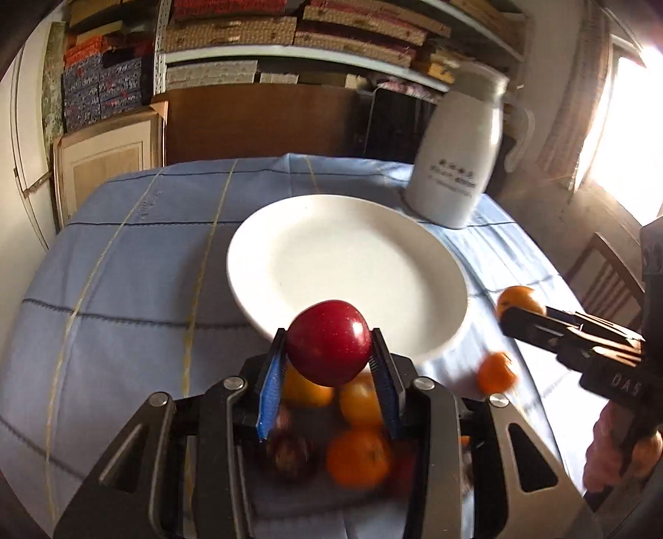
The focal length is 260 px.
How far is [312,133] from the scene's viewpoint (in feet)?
3.226

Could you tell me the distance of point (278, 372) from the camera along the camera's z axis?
89 millimetres

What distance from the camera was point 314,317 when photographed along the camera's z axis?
0.103 meters

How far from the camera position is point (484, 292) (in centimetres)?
30.2

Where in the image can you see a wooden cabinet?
(108, 162)

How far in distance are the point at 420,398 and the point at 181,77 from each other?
123.1 cm

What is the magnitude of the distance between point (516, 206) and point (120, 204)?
185.9 centimetres

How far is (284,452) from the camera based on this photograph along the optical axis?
0.429ft

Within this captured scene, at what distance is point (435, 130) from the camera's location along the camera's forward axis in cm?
34.5

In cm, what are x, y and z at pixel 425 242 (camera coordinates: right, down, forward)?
(12.9, -4.0, 31.8)

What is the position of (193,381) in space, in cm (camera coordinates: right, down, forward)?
(-10.7, 8.7, 17.0)

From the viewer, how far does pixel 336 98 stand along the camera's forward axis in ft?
2.979

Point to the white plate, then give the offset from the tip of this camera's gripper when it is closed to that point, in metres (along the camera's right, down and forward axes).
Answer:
[348, 265], offset (0.024, -0.043, 0.158)

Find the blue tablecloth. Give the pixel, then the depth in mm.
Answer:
(124, 290), 212 mm

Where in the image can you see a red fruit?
[329, 343]

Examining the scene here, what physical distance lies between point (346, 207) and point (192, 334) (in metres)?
0.254

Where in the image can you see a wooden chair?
(600,282)

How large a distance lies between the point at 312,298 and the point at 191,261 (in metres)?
0.146

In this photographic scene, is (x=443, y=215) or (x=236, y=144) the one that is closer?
(x=443, y=215)

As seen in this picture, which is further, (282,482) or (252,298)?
(252,298)

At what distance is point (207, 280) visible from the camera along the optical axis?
24.7cm

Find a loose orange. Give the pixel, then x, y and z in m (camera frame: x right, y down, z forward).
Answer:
(495, 373), at (0.152, 0.090, 0.180)

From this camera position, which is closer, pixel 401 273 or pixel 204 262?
pixel 204 262
